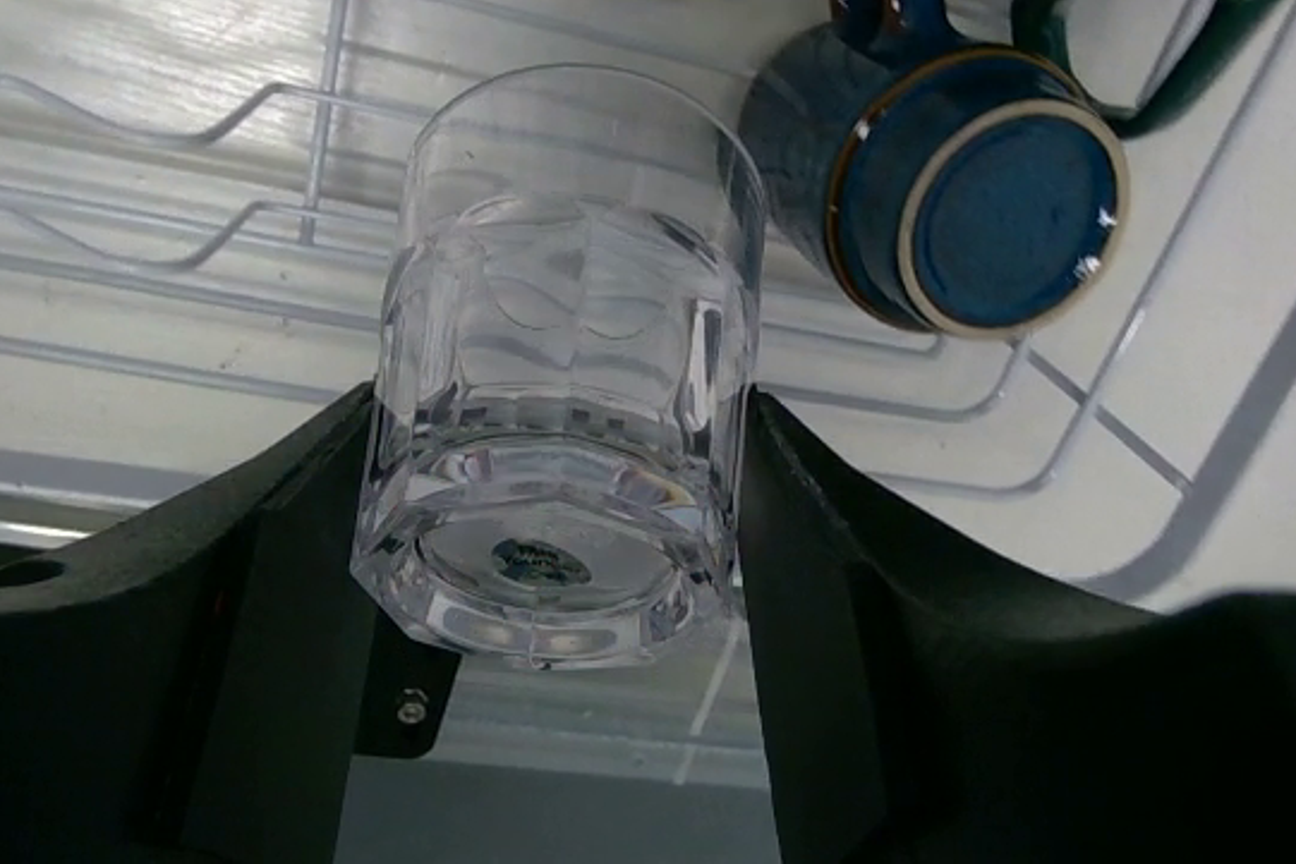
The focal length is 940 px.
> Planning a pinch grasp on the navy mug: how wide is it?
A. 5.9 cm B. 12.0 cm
A. 5.9 cm
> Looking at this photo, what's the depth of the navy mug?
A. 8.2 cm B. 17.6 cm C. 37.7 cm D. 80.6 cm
B. 17.6 cm
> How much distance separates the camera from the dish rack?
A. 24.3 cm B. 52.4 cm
A. 24.3 cm
